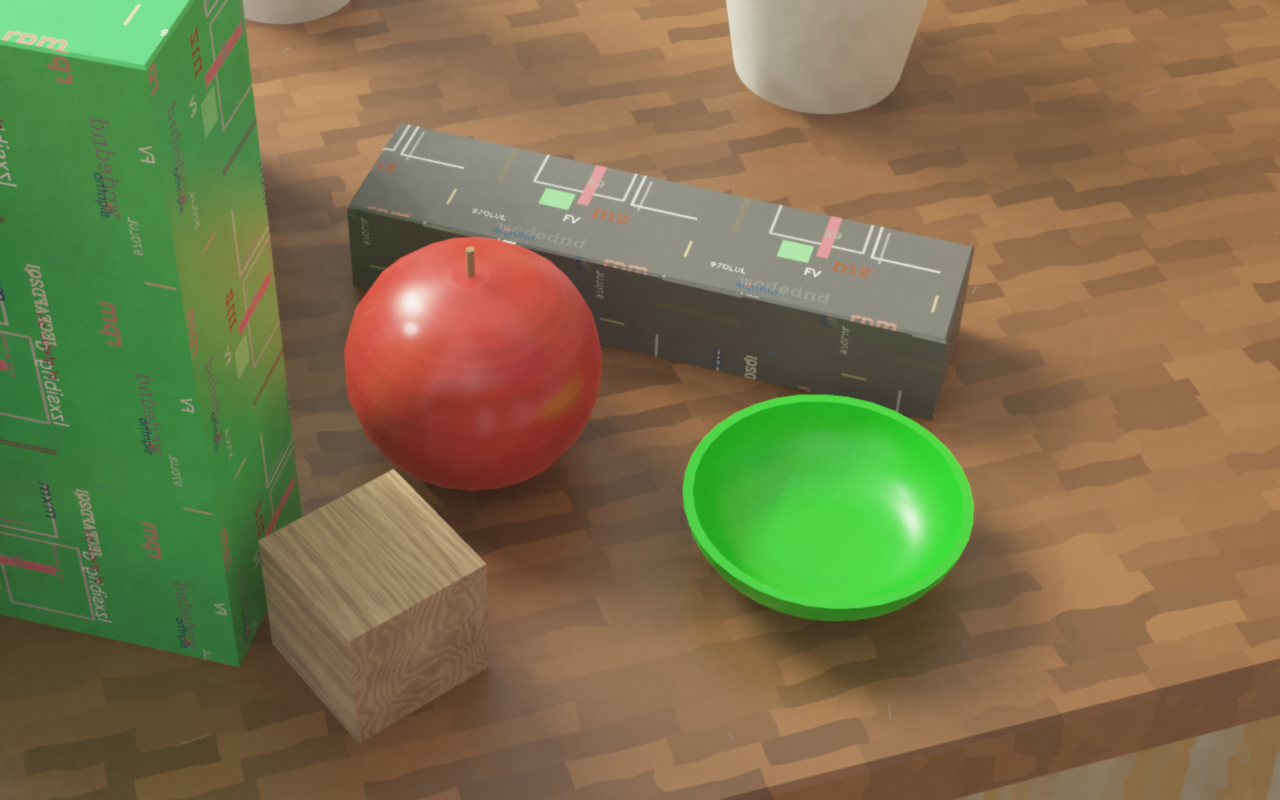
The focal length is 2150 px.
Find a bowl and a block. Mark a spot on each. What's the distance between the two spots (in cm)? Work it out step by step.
Bowl: at (827, 506), depth ≈ 68.3 cm
Block: at (376, 604), depth ≈ 59.4 cm
Difference in the image plane ≈ 13.4 cm
Depth difference = 68.3 - 59.4 = 8.9 cm
Straight-line distance = √(difference in the image plane² + depth difference²) = √(13.4² + 8.9²) = 16.1 cm
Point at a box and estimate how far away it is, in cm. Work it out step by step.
Location: (686, 266)
Opposite edges: (354, 195), (957, 334)
Size in pixels = √((957 - 354)² + (334 - 195)²) = 619 px
Physical size ≈ 20.9 cm
Depth = focal length × physical size / size in pixels = 2150 × 20.9 / 619 = 72.6 cm
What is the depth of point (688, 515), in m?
0.650
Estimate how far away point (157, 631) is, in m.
0.632
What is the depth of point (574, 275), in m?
0.720
